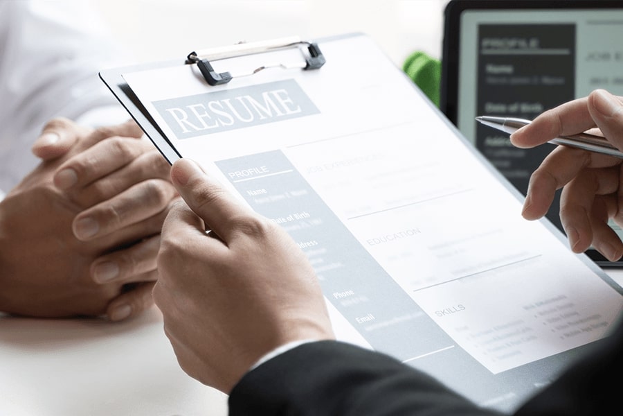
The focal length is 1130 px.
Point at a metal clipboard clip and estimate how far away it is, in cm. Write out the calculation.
Pixel: (252, 49)
Opposite edges: (185, 63), (320, 50)
Size in pixels = √((320 − 185)² + (63 − 50)²) = 136 px
Actual size ≈ 11.5 cm
Depth = focal length × actual size ÷ size in pixels = 1130 × 11.5 ÷ 136 = 95.6 cm
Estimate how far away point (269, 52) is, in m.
0.978
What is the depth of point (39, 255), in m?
1.001
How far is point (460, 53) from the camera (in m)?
1.205
